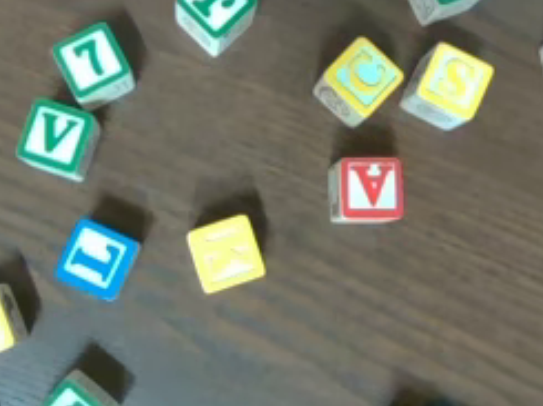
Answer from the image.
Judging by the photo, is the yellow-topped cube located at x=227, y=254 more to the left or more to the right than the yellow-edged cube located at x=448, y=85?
left
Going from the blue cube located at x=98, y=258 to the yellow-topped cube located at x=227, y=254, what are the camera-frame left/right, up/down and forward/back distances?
60 millimetres to the right / 2 millimetres up / 1 millimetre forward
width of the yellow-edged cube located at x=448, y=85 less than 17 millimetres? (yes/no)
no
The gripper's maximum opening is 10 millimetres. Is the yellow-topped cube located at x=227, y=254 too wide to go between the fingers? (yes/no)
yes
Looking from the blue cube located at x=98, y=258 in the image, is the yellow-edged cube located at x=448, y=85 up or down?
up
